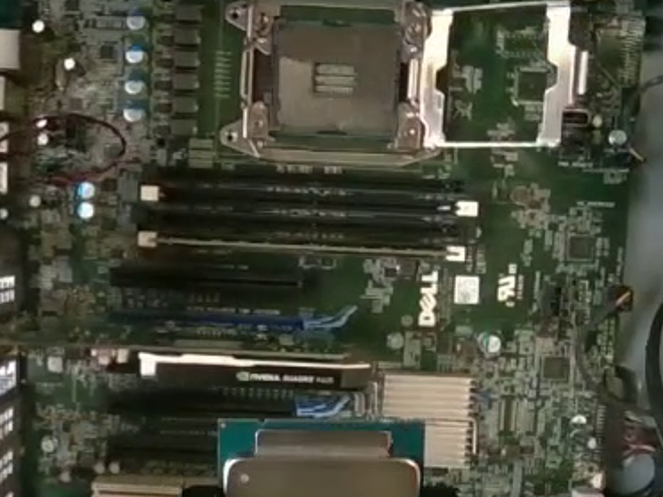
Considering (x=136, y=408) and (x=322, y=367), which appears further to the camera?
(x=136, y=408)

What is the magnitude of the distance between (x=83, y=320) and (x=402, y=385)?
15.5 centimetres

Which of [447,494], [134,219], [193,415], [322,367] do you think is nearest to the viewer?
[447,494]

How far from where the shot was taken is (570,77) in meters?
0.31

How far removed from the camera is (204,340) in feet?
0.93

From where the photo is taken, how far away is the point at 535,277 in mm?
347

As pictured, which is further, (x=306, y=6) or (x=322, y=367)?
(x=306, y=6)

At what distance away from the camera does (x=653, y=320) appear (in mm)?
362

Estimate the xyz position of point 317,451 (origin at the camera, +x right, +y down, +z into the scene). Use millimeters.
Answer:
(-3, 45, 154)

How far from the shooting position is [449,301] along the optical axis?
34.3cm

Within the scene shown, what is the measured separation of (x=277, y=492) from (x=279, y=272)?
0.19 meters

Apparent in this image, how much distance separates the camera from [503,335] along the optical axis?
13.62 inches

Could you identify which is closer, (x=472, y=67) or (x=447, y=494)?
(x=447, y=494)

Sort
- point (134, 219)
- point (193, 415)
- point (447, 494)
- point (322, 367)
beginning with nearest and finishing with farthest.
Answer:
point (447, 494)
point (322, 367)
point (134, 219)
point (193, 415)

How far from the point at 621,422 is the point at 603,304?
58mm

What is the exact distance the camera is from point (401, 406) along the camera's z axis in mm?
335

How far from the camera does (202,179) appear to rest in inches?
12.80

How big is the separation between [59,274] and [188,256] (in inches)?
2.43

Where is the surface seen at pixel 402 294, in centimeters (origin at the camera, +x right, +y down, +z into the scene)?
(3.3, 2.2, 34.0)

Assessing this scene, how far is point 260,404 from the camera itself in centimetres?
33.4

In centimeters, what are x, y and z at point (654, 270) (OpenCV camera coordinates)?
(16.1, 1.2, 36.8)

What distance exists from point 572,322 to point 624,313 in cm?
3.5

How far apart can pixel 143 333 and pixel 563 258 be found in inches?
7.88
